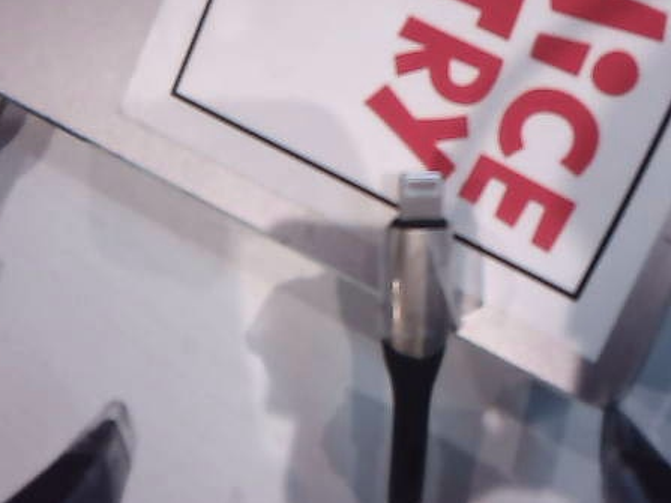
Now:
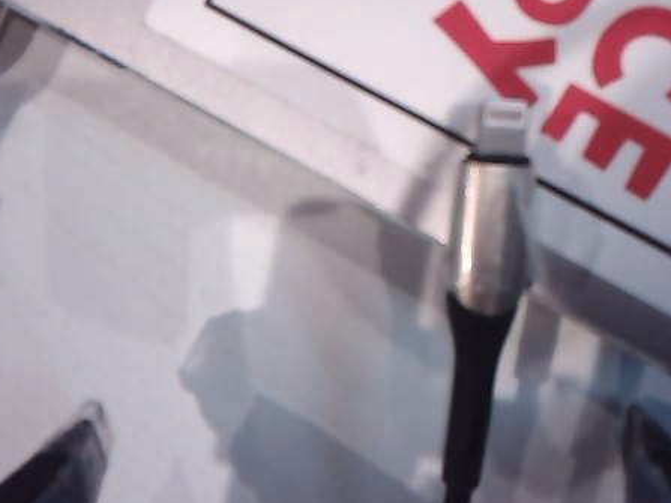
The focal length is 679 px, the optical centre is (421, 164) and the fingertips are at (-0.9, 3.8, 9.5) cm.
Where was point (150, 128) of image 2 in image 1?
[132, 195]
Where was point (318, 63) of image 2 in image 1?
[271, 142]
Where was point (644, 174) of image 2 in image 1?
[546, 230]
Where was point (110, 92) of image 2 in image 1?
[97, 166]
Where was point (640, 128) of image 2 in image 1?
[540, 191]
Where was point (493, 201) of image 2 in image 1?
[414, 260]
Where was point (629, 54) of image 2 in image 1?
[528, 128]
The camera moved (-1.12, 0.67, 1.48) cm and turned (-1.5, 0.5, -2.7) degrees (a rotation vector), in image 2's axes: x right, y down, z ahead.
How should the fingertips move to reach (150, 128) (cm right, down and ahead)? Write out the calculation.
Same point in image 1: (132, 195)
Lens distortion: small
With the camera's turn undone = (132, 195) rotated by (1.5, -0.5, 2.7) degrees = (124, 163)
Parallax in y = 163 - 128 = 35 px
Pixels from centre = 163 - 164 = -1 px
Depth = (focal length * move down - pixels from centre * move ahead) / parallax = (679 * 0.67 - (-1) * 1.48) / 35 = (454.93 - (-1.48)) / 35 = 456.41 / 35 = 13.0 cm
Right of the camera = (x - centre x) * depth / focal length = (150 - 421) * 13.0 / 679 = -5.2 cm
Down from the camera = (y - centre y) * depth / focal length = (128 - 164) * 13.0 / 679 = -0.7 cm
From the fingertips = (right, down, depth) - fingertips = (-5.2, -0.7, 13.0) - (-0.9, 3.8, 9.5) = (-4.3, -4.5, 3.5) cm
Would closing now pinch that exact spot? no
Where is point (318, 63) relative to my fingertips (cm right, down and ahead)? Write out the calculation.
Same point in image 1: (271, 142)
Lens distortion: small
With the camera's turn undone = (271, 142) rotated by (1.5, -0.5, 2.7) degrees = (266, 117)
Parallax in y = 117 - 63 = 54 px
Pixels from centre = 117 - 164 = -47 px
Depth = (focal length * move down - pixels from centre * move ahead) / parallax = (679 * 0.67 - (-47) * 1.48) / 54 = (454.93 - (-69.56)) / 54 = 524.49 / 54 = 9.7 cm
Right of the camera = (x - centre x) * depth / focal length = (318 - 421) * 9.7 / 679 = -1.5 cm
Down from the camera = (y - centre y) * depth / focal length = (63 - 164) * 9.7 / 679 = -1.4 cm
From the fingertips = (right, down, depth) - fingertips = (-1.5, -1.4, 9.7) - (-0.9, 3.8, 9.5) = (-0.6, -5.2, 0.2) cm
Would closing now pinch that exact spot? no
